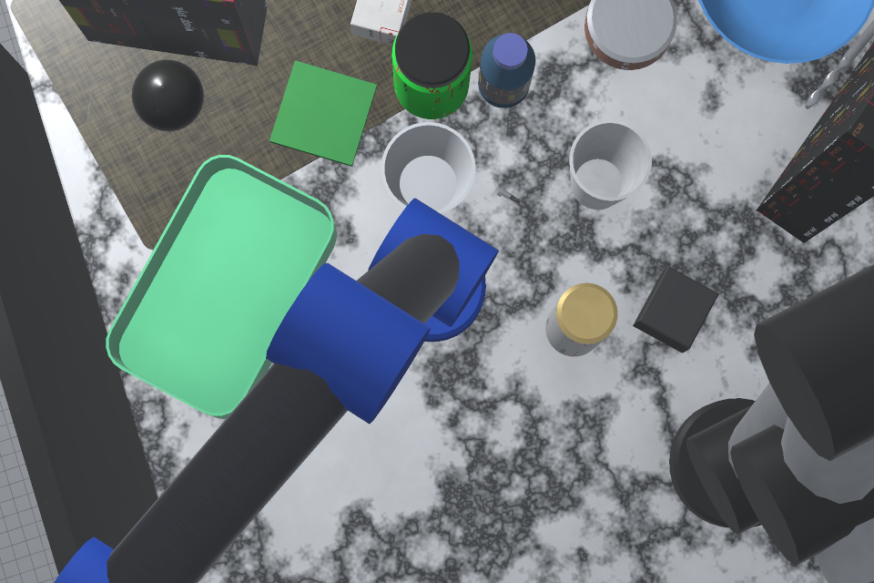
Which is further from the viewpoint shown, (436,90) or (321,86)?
(321,86)

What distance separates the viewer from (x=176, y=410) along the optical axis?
1.537m

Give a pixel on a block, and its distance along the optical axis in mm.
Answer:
[675,310], 1508 mm

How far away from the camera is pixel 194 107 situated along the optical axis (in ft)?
4.997

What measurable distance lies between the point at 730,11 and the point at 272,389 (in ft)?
2.330

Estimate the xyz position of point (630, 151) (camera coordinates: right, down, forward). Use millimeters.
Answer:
(177, -128, 1507)

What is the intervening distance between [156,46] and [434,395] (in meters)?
0.422

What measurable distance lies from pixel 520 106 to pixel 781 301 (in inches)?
12.17

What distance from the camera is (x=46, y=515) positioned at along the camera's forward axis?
134.9cm

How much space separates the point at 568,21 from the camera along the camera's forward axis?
5.210ft

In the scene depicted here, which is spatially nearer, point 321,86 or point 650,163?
point 650,163

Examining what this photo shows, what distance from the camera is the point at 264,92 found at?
157.4cm

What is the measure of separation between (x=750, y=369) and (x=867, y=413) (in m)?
0.612

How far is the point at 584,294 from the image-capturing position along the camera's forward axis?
1.420 m

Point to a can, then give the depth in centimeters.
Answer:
(581, 320), 141.7 centimeters

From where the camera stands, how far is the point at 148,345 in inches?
60.60

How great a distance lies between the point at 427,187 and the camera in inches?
61.50

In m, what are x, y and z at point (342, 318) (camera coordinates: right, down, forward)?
(-0.061, 0.017, 1.071)

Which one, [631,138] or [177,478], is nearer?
[177,478]
